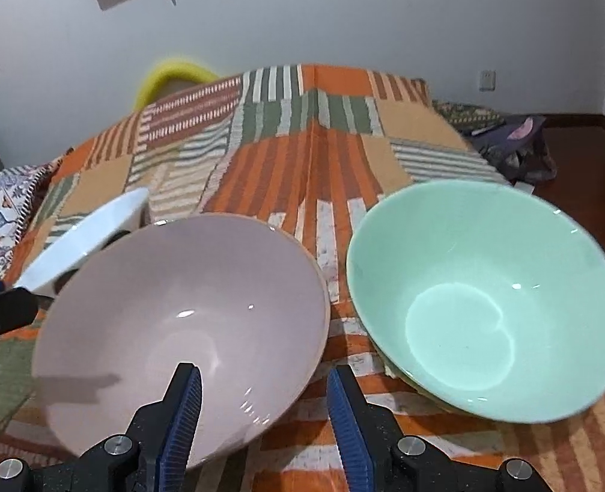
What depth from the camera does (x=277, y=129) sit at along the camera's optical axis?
0.469 m

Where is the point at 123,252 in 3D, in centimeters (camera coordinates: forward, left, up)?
(21.5, 11.2, -0.2)

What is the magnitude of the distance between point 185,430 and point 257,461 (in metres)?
0.085

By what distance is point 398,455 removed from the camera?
70mm

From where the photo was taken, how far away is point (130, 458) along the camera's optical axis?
64 mm

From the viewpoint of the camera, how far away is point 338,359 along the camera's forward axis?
0.601 ft

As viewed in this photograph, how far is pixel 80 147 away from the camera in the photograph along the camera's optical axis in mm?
667

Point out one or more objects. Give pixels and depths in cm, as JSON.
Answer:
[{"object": "mint green bowl", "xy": [488, 308], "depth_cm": 19.1}, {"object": "pink bowl", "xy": [175, 320], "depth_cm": 22.2}]

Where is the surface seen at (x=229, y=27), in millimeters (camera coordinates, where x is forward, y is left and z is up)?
(1146, 233, 788)

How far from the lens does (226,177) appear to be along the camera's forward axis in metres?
0.397

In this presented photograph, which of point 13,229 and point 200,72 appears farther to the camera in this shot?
point 200,72

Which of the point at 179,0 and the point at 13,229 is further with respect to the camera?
the point at 179,0

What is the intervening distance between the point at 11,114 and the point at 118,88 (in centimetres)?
51.9

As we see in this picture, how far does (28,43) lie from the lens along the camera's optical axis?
0.991m

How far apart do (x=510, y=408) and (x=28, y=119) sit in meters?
1.730

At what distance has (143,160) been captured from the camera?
565 mm

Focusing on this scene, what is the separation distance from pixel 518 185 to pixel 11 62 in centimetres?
199.1

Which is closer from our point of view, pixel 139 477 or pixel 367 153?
pixel 139 477
